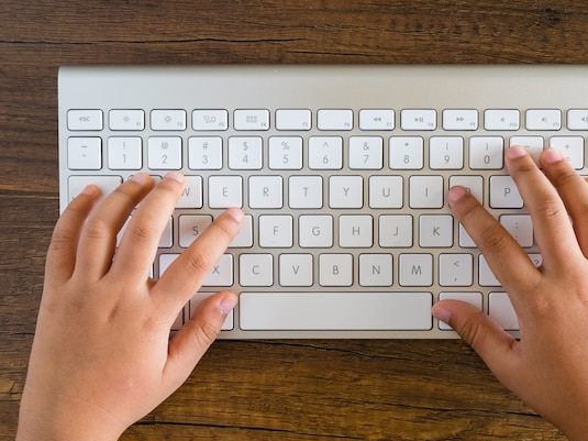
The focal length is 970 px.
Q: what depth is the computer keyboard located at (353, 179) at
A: 46.0 centimetres.
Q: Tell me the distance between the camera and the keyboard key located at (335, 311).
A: 46.4 centimetres.
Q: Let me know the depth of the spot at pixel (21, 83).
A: 48.9 centimetres.
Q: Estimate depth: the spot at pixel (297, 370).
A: 49.1 centimetres.
